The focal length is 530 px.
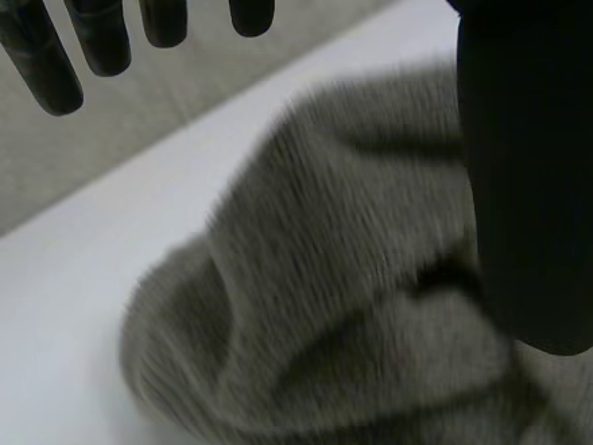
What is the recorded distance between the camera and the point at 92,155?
1.887 ft

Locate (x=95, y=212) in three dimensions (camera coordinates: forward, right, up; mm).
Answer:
(502, -195, 10)

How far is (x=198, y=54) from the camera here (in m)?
0.613

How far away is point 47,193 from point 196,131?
175 mm

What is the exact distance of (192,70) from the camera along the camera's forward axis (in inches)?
24.15

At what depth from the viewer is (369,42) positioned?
633 mm

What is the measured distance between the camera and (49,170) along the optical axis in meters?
0.554

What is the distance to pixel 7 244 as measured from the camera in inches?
20.31

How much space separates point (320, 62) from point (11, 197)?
378mm

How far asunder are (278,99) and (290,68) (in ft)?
0.319

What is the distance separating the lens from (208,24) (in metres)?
0.610

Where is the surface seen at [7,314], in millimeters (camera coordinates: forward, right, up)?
(392, -222, -71)

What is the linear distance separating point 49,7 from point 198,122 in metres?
0.192

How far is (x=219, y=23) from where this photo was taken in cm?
61.6

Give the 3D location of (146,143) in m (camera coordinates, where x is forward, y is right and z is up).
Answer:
(0.603, -0.173, 0.091)

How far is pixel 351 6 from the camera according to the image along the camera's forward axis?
71.0cm
